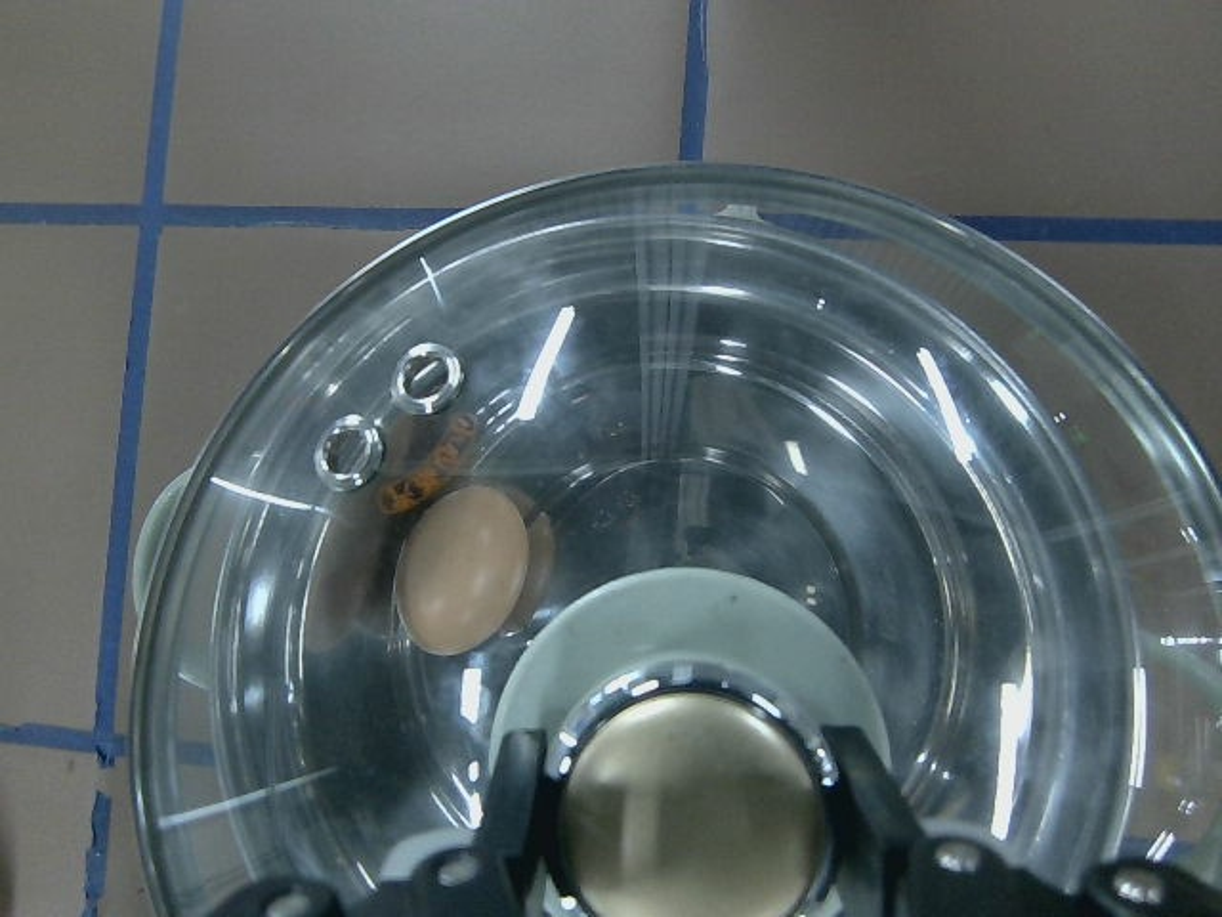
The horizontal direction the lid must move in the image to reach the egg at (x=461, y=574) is left.
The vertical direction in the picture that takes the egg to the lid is up.
